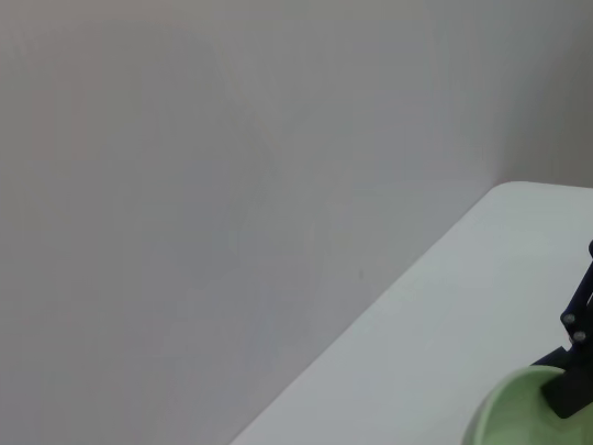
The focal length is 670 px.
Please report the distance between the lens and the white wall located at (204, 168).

39.0 centimetres

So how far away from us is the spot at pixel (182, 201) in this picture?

38.4 centimetres

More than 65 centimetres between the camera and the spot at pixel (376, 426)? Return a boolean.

false

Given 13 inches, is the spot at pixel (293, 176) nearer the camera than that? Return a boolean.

false

